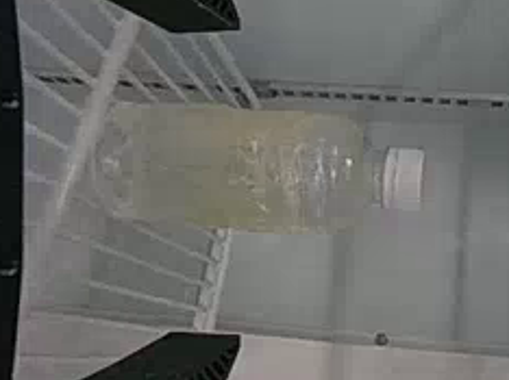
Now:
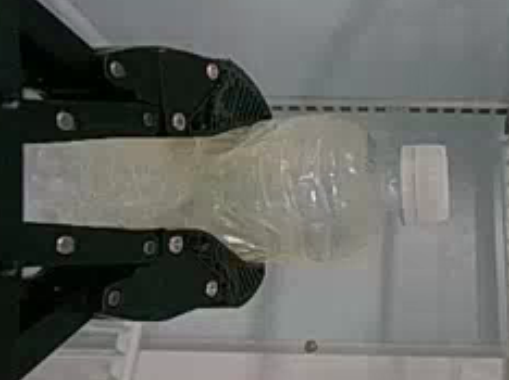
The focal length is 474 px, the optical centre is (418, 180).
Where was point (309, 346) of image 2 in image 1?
[380, 339]
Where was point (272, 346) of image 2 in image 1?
[341, 336]
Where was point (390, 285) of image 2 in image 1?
[463, 282]
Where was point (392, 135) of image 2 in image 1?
[468, 128]
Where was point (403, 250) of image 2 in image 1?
[477, 247]
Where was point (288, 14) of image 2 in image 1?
out of view
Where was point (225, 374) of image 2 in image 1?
[297, 362]
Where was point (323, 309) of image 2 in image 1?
[394, 302]
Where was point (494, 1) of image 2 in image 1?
out of view
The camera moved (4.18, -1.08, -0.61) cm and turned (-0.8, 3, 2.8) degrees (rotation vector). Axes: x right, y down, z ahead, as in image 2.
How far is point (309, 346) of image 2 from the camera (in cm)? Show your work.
Same point in image 1: (380, 339)
Lens distortion: small
Without the rotation = (380, 339) rotated by (0.8, -3, -2.8) degrees = (363, 335)
Disparity in x = 363 - 309 = 54 px
Pixels from centre = 363 - 418 = -55 px
Depth = (focal length * move right - pixels from centre * move ahead) / disparity = (474 * 4.18 - (-55) * (-0.61)) / 54 = (1981.32 - 33.55) / 54 = 1947.77 / 54 = 36.1 cm
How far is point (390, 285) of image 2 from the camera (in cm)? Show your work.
Same point in image 1: (463, 282)
Lens distortion: small
Without the rotation = (463, 282) rotated by (0.8, -3, -2.8) degrees = (443, 273)
Disparity in x = 443 - 390 = 53 px
Pixels from centre = 443 - 418 = 25 px
Depth = (focal length * move right - pixels from centre * move ahead) / disparity = (474 * 4.18 - 25 * (-0.61)) / 53 = (1981.32 - (-15.25)) / 53 = 1996.57 / 53 = 37.7 cm
